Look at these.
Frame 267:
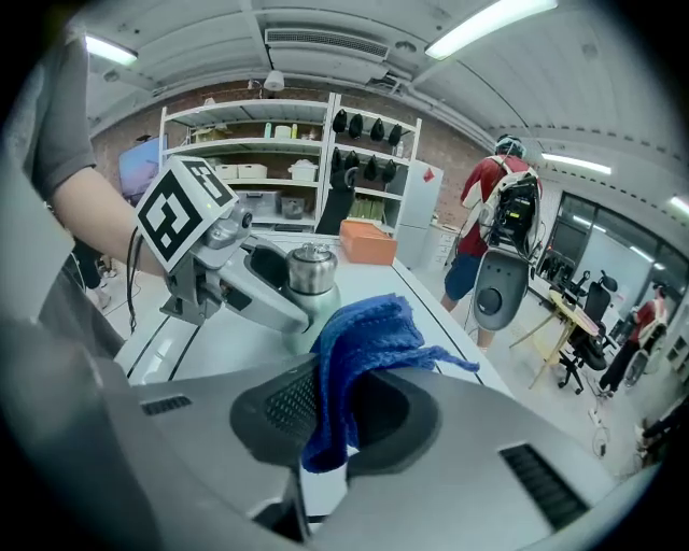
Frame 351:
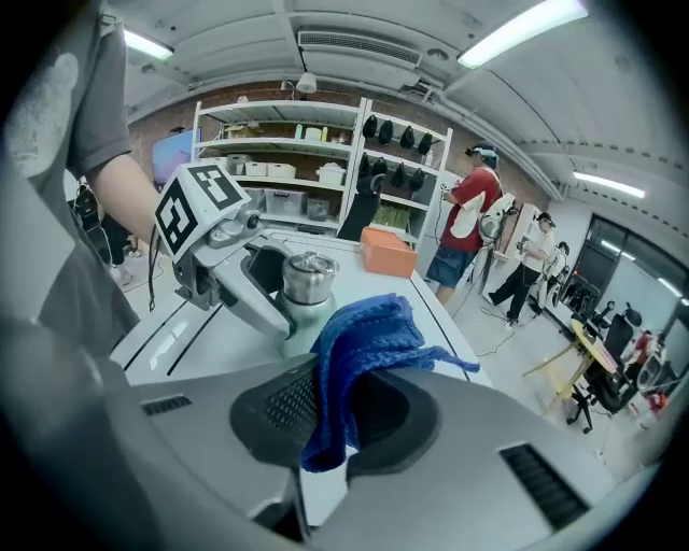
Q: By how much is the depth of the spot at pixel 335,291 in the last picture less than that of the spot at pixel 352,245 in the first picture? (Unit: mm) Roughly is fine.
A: 98 mm.
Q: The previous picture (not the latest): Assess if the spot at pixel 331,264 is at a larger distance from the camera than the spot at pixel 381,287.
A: No.
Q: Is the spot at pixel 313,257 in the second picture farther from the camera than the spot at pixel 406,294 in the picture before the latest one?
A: No.
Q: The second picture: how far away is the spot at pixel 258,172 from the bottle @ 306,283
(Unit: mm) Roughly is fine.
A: 2004 mm.
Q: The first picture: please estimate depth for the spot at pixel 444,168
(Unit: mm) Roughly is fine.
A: 2346 mm.
